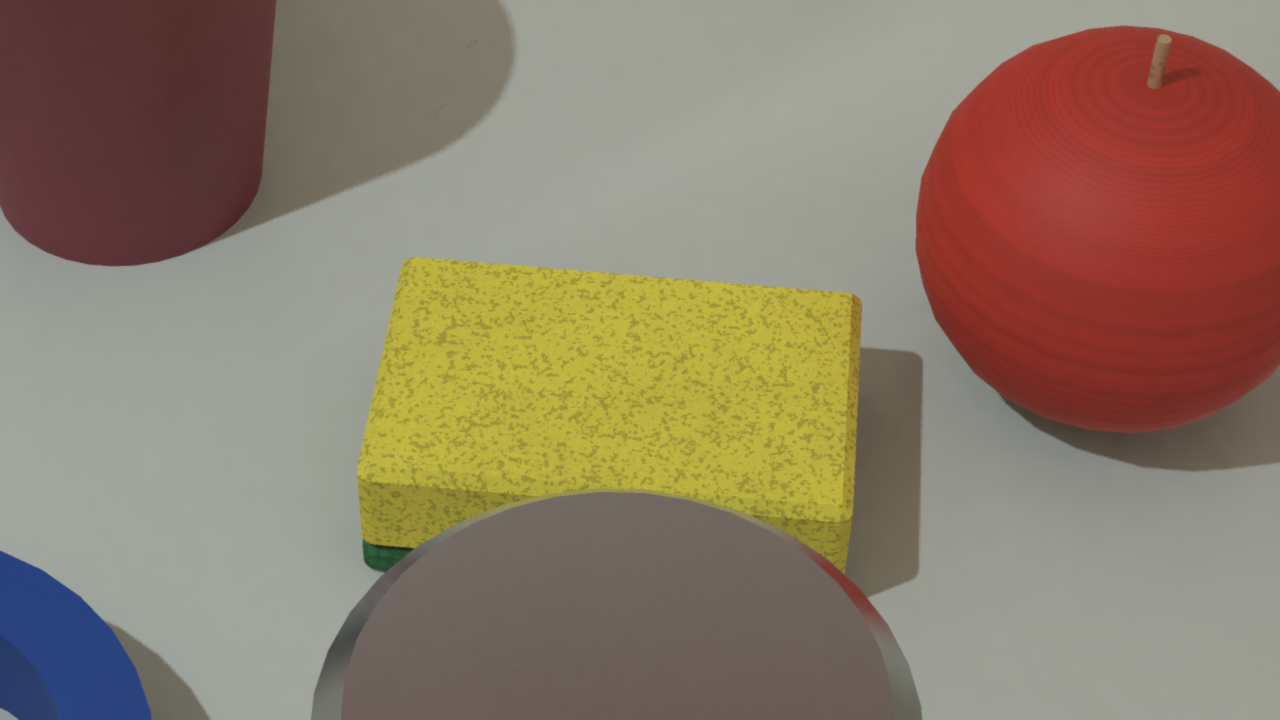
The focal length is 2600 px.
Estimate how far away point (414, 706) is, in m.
0.309
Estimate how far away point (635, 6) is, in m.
0.576
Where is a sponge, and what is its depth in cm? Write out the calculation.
Location: (608, 399)
Opposite edges: (369, 412), (855, 433)
Apparent span = sqrt((855 - 369)**2 + (433 - 412)**2) = 486 px
True span ~ 8.5 cm
Depth = focal length * true span / apparent span = 2600 * 8.5 / 486 = 45.5 cm
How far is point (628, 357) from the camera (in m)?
0.464
